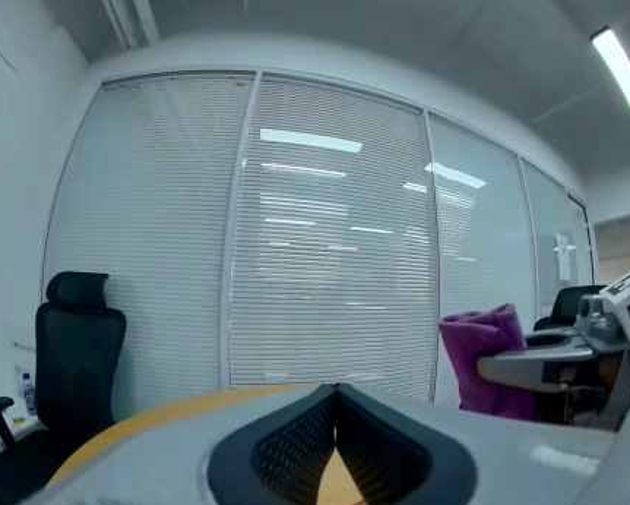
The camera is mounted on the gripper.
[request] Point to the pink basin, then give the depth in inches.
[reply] no pink basin visible
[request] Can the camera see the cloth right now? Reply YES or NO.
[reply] YES
